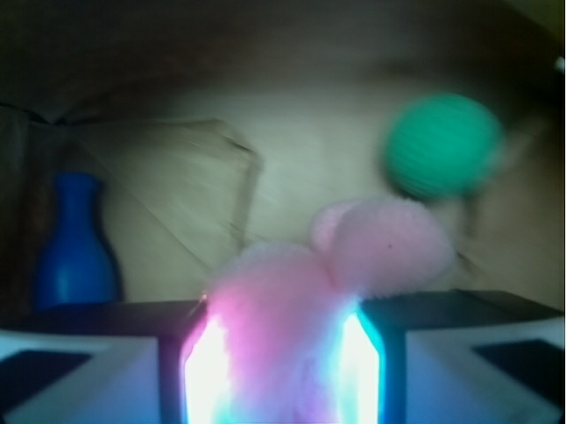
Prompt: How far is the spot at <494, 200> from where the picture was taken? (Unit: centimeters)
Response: 11.3

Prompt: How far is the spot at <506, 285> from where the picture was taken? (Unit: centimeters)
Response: 11.0

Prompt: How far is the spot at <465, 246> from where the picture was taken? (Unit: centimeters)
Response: 11.2

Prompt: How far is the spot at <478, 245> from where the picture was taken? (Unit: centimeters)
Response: 11.2

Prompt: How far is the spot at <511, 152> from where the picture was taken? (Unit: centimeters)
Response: 11.4

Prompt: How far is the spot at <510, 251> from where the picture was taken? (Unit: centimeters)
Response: 11.0

